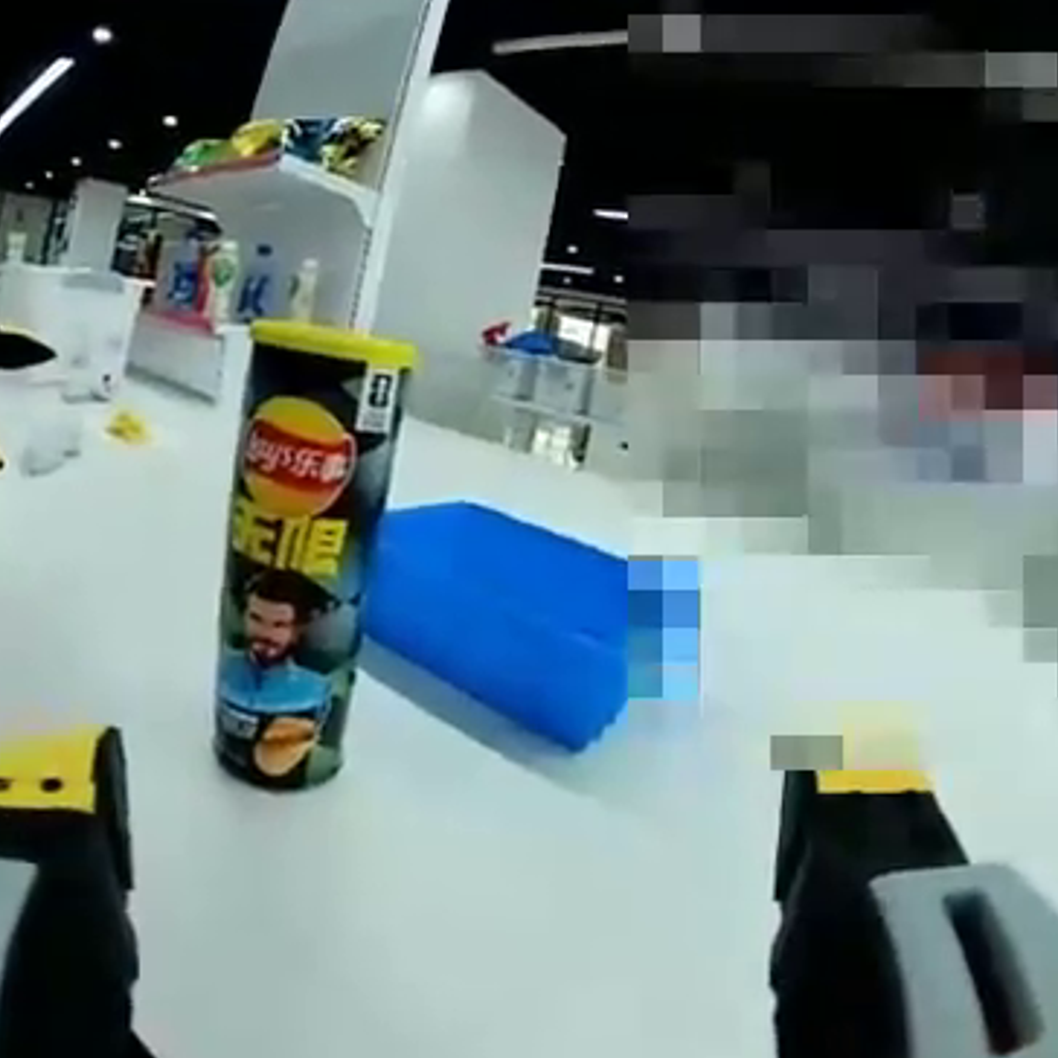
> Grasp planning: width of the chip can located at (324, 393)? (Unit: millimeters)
55 mm
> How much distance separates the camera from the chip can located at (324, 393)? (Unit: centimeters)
21.3 cm
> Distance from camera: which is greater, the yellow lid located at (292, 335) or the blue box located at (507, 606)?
the blue box
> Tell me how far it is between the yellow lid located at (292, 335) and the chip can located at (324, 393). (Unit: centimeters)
2.4 cm
